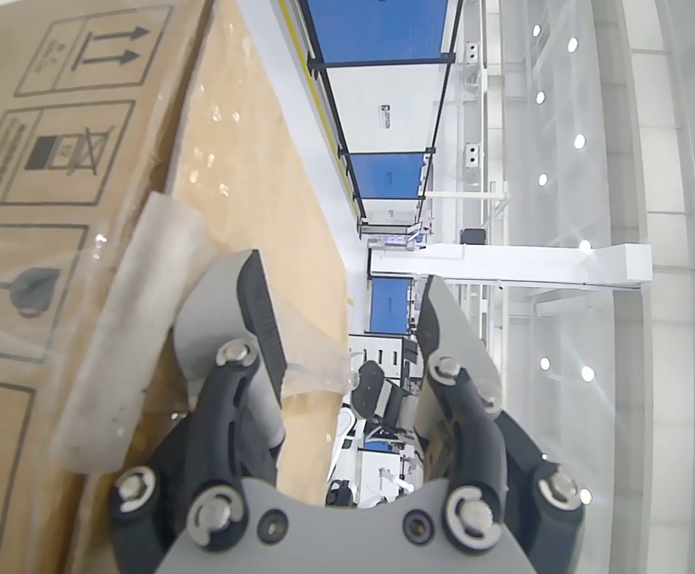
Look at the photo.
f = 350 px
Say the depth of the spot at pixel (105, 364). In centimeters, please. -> It's about 7.4 cm away.
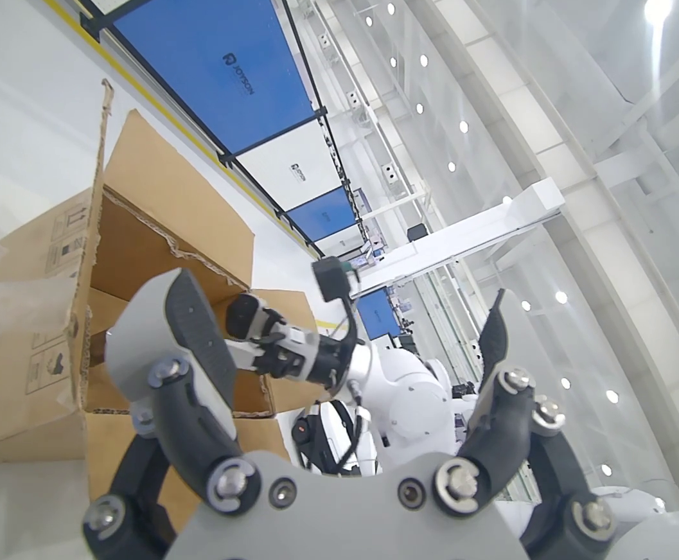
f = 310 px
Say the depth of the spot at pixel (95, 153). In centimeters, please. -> It's about 137.4 cm away.
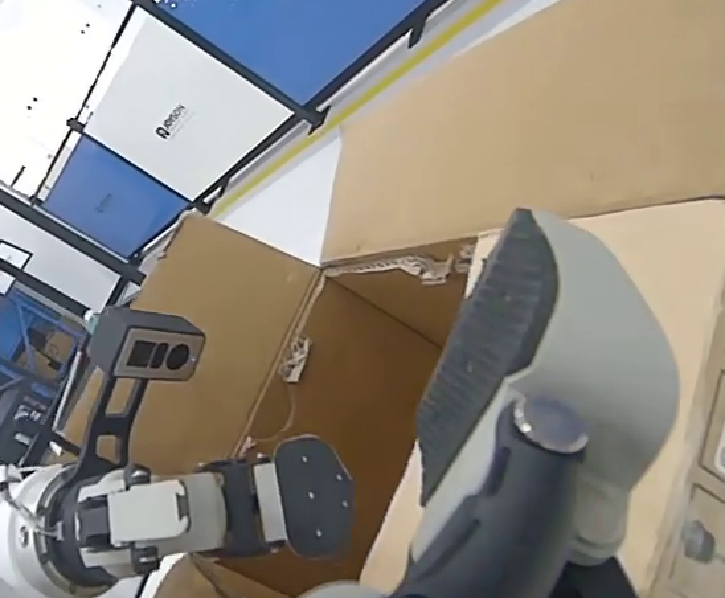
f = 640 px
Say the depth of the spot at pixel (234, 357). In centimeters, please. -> It's about 49.0 cm away.
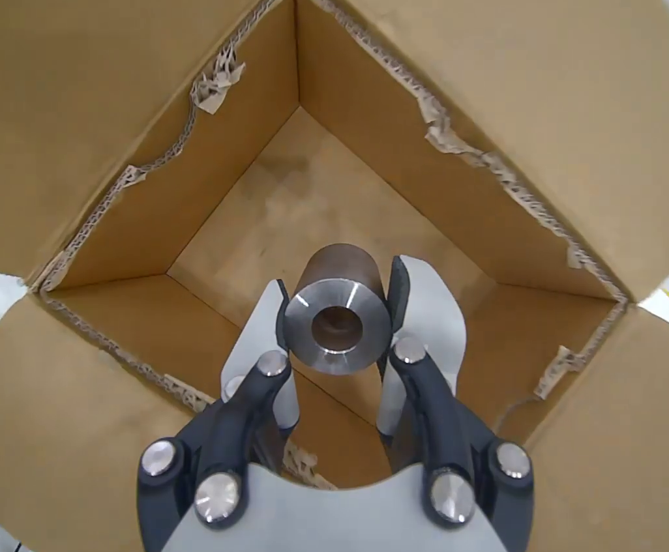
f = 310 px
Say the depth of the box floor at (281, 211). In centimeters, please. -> It's about 32.9 cm away.
